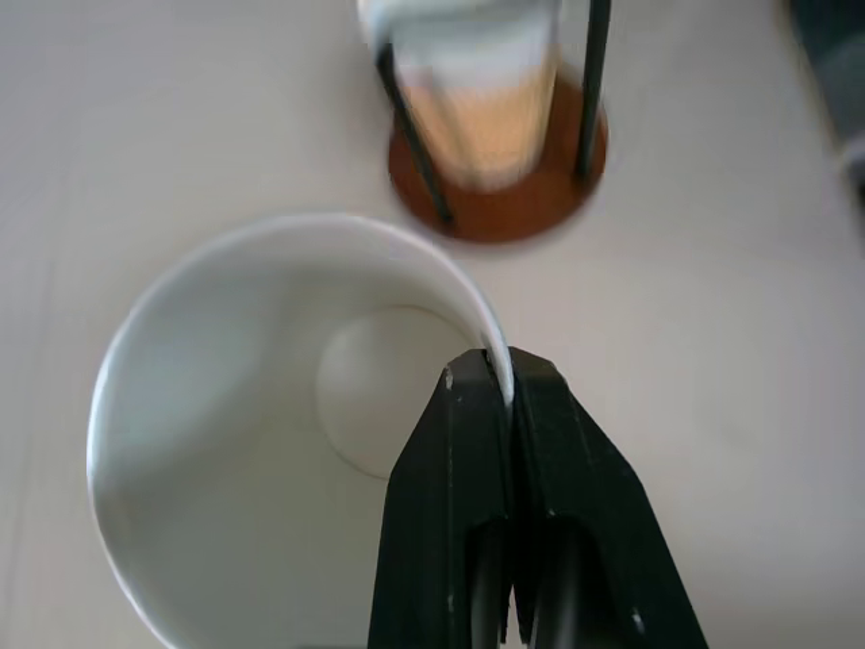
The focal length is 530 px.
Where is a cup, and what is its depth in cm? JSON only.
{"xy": [476, 68], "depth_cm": 16.7}
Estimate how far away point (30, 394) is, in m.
0.276
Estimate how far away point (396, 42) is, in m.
0.167
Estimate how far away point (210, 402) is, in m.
0.108
